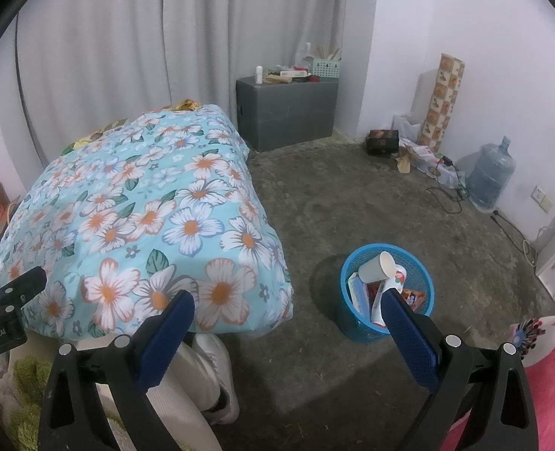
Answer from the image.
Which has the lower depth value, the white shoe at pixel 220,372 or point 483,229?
The white shoe at pixel 220,372.
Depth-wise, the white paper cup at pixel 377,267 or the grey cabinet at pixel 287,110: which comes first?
The white paper cup.
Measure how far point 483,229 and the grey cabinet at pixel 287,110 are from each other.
Approximately 137.2 centimeters.
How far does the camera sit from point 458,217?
Approximately 101.0 centimeters.
